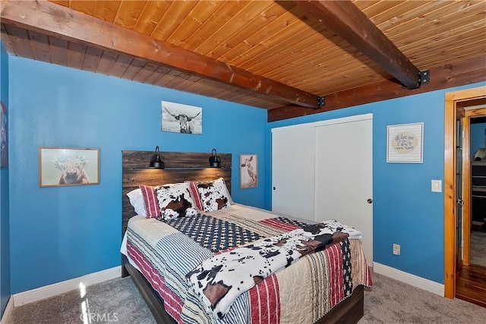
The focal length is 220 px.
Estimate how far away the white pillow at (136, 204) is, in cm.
265.6
